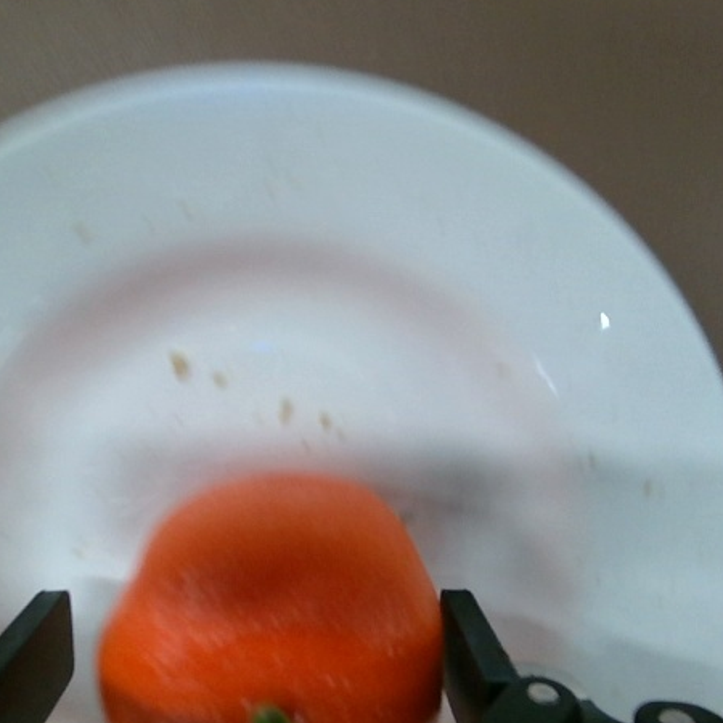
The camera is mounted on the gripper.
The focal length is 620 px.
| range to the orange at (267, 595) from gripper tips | 4.8 cm |
